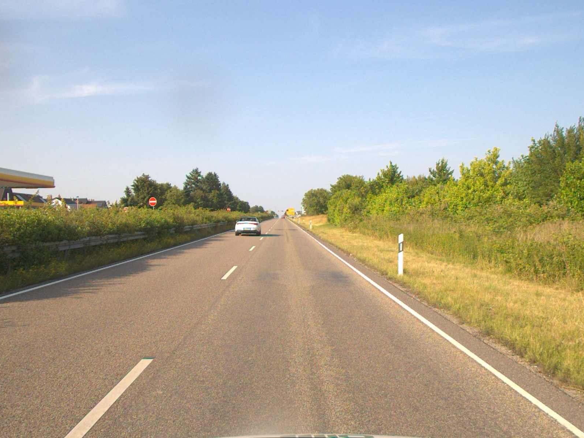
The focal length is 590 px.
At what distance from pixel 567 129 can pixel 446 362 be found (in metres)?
30.5

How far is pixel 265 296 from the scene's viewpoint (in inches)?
449

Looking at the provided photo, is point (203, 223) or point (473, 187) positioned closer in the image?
point (473, 187)

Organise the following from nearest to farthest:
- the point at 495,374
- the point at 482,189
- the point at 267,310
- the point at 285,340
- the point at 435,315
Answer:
the point at 495,374 → the point at 285,340 → the point at 435,315 → the point at 267,310 → the point at 482,189

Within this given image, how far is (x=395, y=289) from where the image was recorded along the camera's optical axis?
503 inches

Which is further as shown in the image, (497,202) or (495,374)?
(497,202)

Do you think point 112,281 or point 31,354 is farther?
point 112,281

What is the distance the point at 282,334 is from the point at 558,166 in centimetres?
3026

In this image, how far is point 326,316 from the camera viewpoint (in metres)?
9.20

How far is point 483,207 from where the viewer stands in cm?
3629

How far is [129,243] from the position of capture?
23084mm

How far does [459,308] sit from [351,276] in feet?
18.9

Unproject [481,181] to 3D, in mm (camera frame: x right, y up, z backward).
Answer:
(13630, 2594, -42268)

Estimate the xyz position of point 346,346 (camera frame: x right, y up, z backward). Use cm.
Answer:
(65, -145, -707)

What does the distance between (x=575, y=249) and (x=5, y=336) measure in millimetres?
13122

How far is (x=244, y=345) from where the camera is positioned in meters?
7.05

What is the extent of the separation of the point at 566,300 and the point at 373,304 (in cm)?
408

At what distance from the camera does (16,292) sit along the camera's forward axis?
1157 cm

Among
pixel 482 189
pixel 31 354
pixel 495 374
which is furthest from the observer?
pixel 482 189

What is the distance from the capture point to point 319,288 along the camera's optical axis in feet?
41.6

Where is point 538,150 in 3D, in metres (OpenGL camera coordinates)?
(15.13, 4.02, -35.97)

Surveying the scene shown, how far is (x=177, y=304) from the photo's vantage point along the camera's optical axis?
10.2 m

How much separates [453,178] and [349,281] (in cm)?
4186
